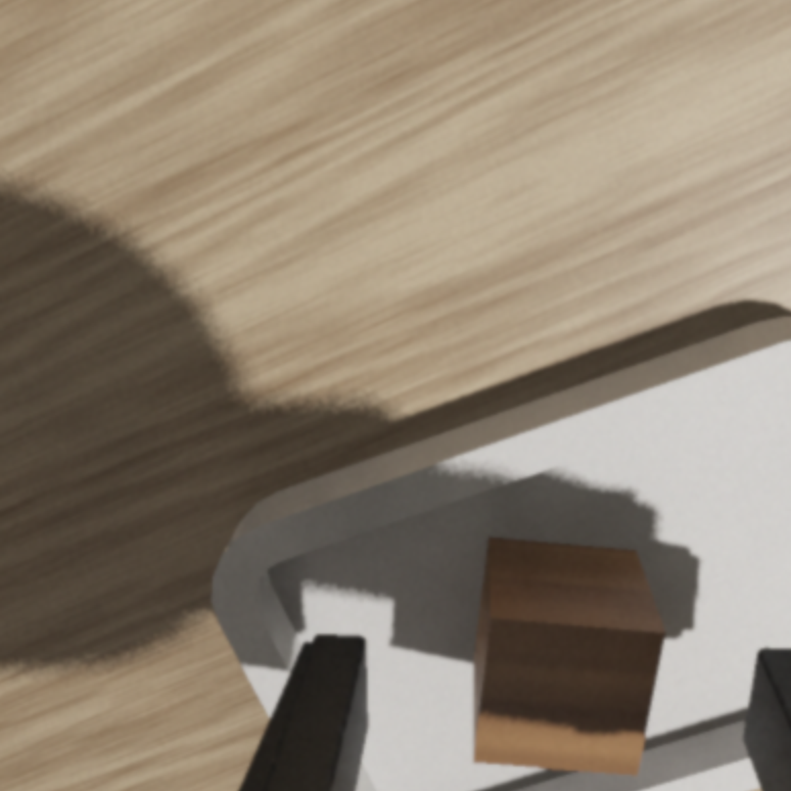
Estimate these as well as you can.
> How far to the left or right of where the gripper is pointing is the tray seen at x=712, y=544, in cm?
right by 2.3 centimeters
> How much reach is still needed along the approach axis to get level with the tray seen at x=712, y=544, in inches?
0.8 inches
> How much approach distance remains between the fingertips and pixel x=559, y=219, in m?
0.024 meters
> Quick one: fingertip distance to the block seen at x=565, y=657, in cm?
0.7 centimeters
